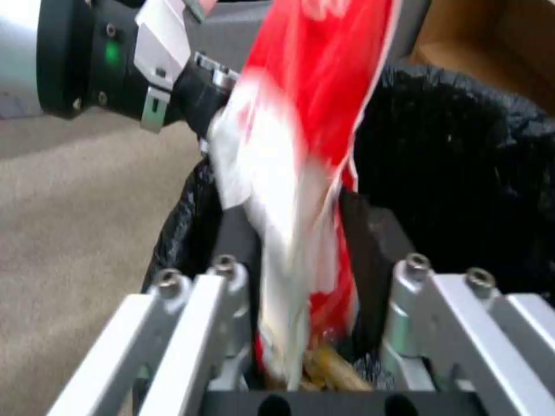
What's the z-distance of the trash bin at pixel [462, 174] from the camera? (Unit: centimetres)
Maybe 19.7cm.
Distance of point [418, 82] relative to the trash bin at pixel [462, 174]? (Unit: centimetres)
Straight line: 5.8cm.
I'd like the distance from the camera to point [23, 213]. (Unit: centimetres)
Somewhere near 54.5cm.
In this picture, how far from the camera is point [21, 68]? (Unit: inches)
Estimated at 5.7in.
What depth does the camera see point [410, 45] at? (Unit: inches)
The camera is 32.8in from point [410, 45].
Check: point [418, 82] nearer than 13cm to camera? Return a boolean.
false
